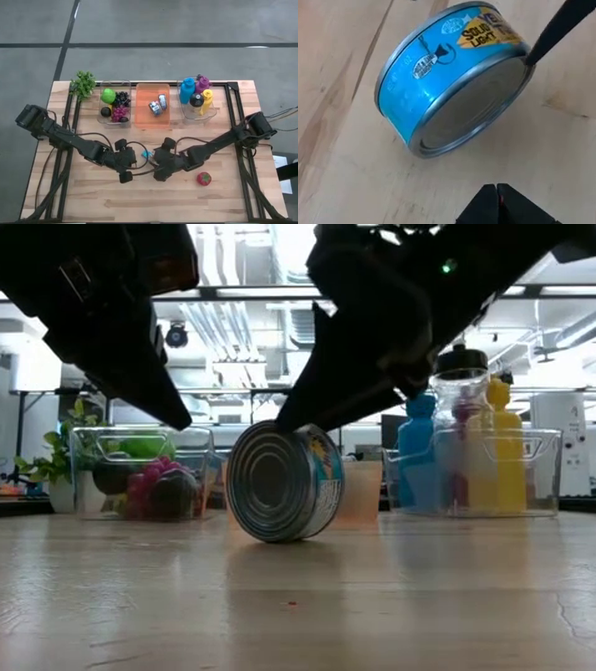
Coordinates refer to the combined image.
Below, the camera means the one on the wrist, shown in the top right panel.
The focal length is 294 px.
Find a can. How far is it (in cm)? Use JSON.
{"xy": [448, 78], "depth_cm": 12.0}
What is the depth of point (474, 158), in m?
0.193
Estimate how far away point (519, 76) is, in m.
0.150
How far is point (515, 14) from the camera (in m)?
0.236
